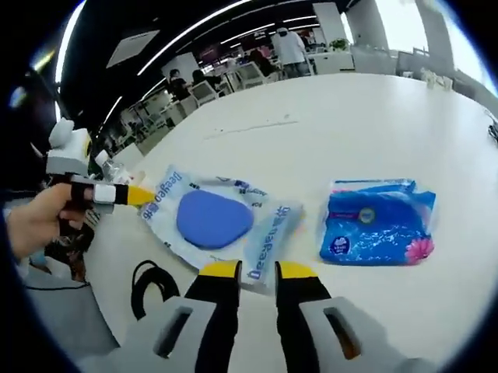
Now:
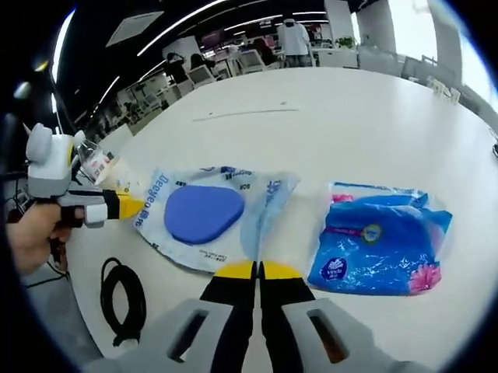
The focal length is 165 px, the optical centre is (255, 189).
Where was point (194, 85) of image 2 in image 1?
[197, 102]
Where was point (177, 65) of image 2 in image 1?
[179, 83]
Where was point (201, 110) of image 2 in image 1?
[211, 127]
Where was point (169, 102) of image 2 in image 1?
[174, 120]
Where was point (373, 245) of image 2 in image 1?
[370, 225]
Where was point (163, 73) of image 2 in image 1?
[165, 91]
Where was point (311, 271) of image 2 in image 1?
[322, 248]
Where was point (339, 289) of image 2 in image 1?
[345, 262]
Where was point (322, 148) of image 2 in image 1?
[323, 154]
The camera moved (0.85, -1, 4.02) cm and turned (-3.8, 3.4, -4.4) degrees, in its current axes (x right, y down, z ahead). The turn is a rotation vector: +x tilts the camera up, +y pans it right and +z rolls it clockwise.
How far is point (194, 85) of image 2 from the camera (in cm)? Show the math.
Match in image 1: (197, 102)
Lens distortion: too large to triangulate
Depth by eye ~ 233.1 cm
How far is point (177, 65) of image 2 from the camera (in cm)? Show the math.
Match in image 1: (179, 83)
Lens distortion: too large to triangulate
Depth by eye ~ 229.2 cm
